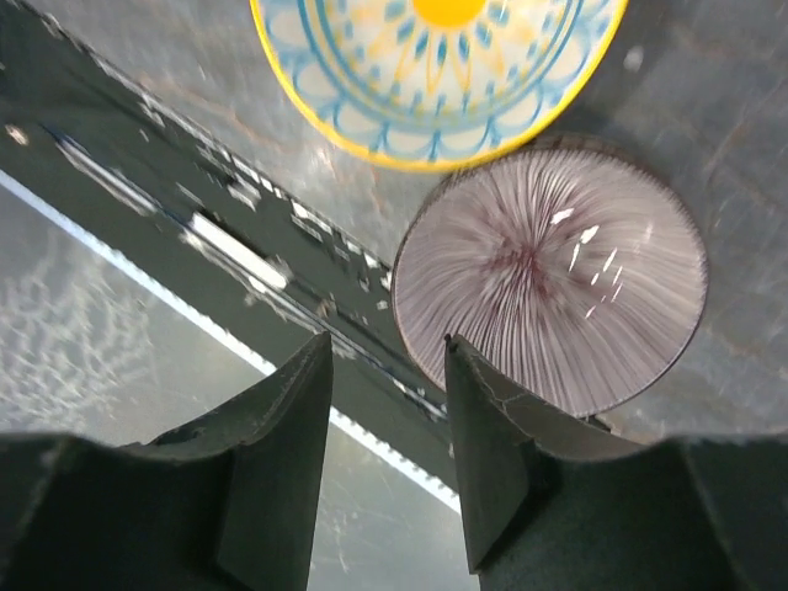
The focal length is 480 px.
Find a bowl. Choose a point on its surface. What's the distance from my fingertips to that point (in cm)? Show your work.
Where the fingertips would meet: at (387, 351), depth ≈ 14.9 cm
Bowl: at (416, 85), depth ≈ 19.6 cm
Ahead = object depth - fingertip depth = 19.6 - 14.9 = 4.7 cm
Right of the fingertips ≈ 1.1 cm
Down from the fingertips ≈ -10.3 cm
Distance = √(ahead² + right² + down²) = √(4.7² + 1.1² + (-10.3)²) = 11.4 cm
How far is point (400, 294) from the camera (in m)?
0.19
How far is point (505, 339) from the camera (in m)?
0.22
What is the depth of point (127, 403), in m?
0.40
